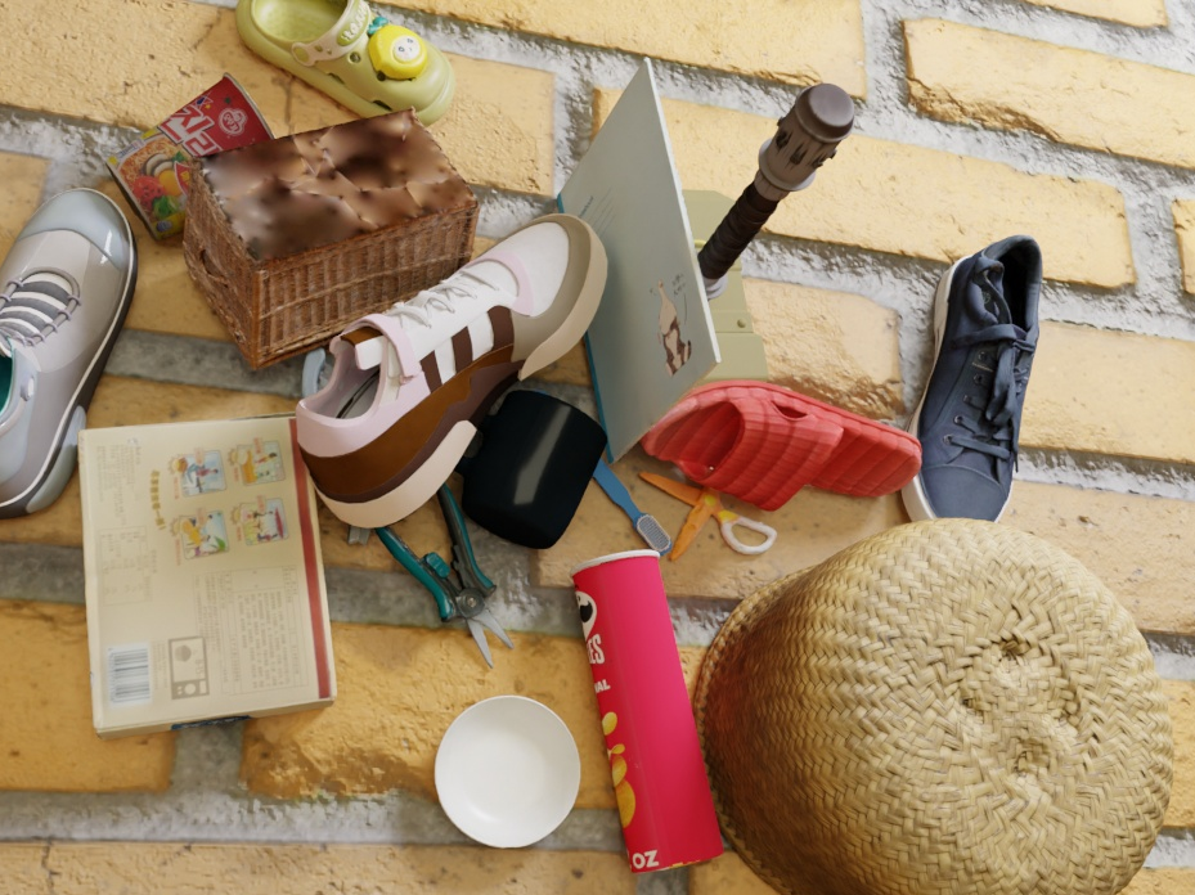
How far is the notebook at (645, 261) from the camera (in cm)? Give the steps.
Opposite edges: (648, 62), (609, 459)
Actual size across the line of sight ≈ 30.5 cm
Size in the image = √((648 - 609)² + (459 - 62)²) = 399 px
Focal length ≈ 1180 px
Distance = focal length · actual size / size in the image = 1180 · 30.5 / 399 = 90.2 cm
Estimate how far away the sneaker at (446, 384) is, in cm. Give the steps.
Opposite edges: (578, 217), (317, 493)
Actual size across the line of sight ≈ 27.0 cm
Size in the image = √((578 - 317)² + (493 - 217)²) = 380 px
Distance = focal length · actual size / size in the image = 1180 · 27.0 / 380 = 83.8 cm
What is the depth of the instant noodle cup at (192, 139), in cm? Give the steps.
Opposite edges: (131, 205), (259, 112)
Actual size across the line of sight ≈ 11.9 cm
Size in the image = √((259 - 131)² + (205 - 112)²) = 158 px
Distance = focal length · actual size / size in the image = 1180 · 11.9 / 158 = 88.9 cm
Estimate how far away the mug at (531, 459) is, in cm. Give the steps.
Opposite edges: (565, 401), (492, 533)
Actual size across the line of sight ≈ 11.3 cm
Size in the image = √((565 - 492)² + (533 - 401)²) = 151 px
Distance = focal length · actual size / size in the image = 1180 · 11.3 / 151 = 88.3 cm
